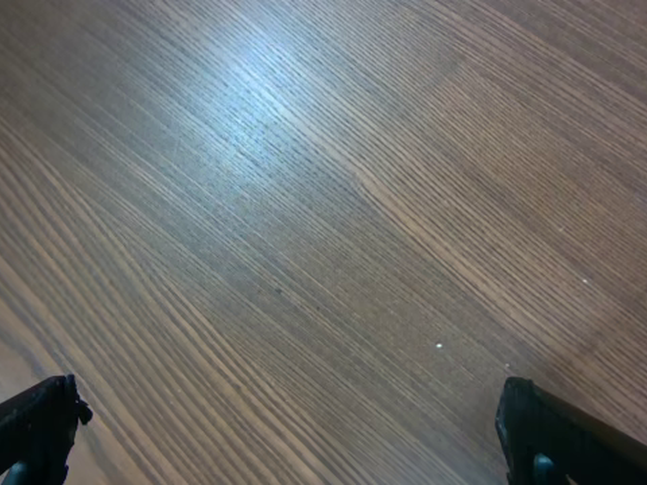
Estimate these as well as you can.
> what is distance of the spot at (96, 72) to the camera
285 mm
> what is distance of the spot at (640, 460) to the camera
63 mm
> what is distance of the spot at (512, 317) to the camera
259 mm
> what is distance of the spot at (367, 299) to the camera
265 mm
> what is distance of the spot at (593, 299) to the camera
256 mm
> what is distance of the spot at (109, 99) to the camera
283 mm
